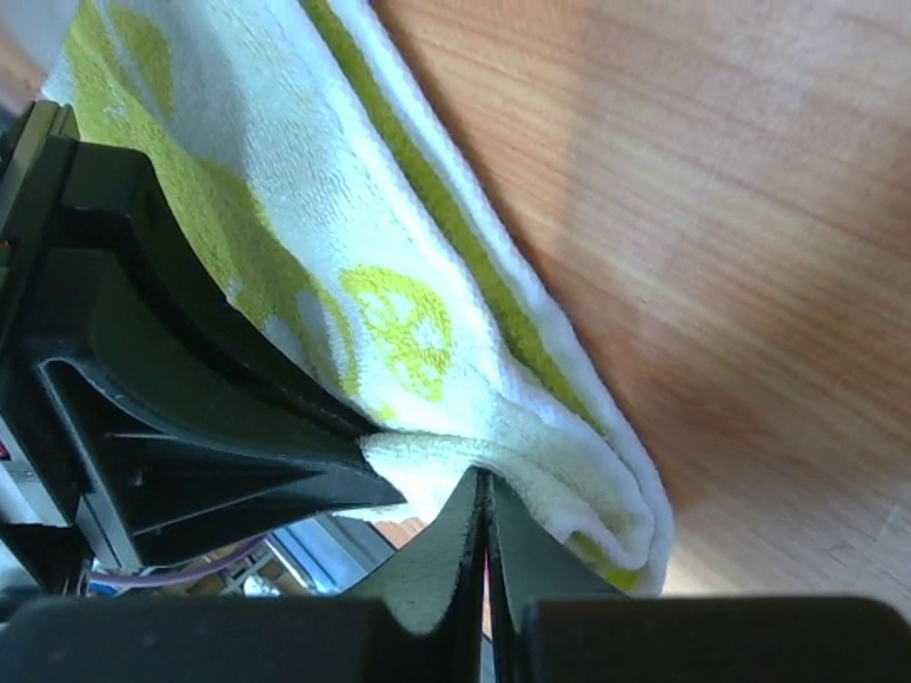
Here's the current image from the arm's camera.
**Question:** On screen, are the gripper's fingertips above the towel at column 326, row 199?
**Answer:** No.

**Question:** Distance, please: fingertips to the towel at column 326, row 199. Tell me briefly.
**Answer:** Measured from the fingertips, the towel at column 326, row 199 is 0.072 m away.

